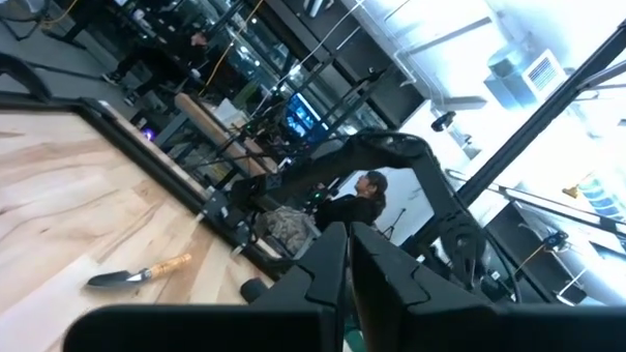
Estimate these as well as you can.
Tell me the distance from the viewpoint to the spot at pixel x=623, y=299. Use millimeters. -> Its depth is about 3295 mm.
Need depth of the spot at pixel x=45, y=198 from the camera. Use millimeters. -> Estimated at 395 mm.
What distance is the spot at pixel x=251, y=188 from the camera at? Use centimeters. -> About 72.9 cm from the camera.
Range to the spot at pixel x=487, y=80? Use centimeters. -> Its depth is about 255.6 cm.
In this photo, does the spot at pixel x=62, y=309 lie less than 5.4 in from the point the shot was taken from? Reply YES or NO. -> NO.
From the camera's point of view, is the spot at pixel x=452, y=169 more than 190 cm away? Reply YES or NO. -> YES.
